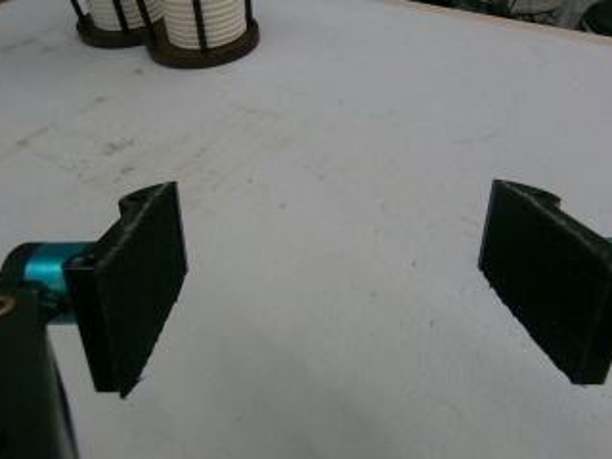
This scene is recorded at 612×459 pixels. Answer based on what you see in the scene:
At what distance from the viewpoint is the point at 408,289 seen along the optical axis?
0.196 m

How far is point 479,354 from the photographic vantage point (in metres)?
0.173

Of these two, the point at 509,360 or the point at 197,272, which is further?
the point at 197,272

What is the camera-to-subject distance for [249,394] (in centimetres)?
16.6

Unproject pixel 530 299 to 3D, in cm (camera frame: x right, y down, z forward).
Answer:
(4.9, 1.5, 9.2)

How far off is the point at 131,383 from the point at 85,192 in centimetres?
21.1

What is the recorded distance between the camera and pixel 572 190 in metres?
0.237

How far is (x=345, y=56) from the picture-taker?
364 millimetres

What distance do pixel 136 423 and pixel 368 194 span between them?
16.2cm

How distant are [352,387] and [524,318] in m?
0.089

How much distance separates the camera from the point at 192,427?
0.158 meters

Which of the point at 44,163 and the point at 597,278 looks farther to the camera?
the point at 44,163

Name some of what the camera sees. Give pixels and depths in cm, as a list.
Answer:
- holder (173, 48): 36.9 cm

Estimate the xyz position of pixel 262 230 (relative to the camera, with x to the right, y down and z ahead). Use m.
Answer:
(-0.023, 0.001, 0.226)

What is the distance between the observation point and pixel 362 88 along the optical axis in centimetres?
32.5

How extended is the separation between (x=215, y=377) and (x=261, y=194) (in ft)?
0.367

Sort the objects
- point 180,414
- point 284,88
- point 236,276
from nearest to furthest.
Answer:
point 180,414 → point 236,276 → point 284,88

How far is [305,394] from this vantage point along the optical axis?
0.540 ft
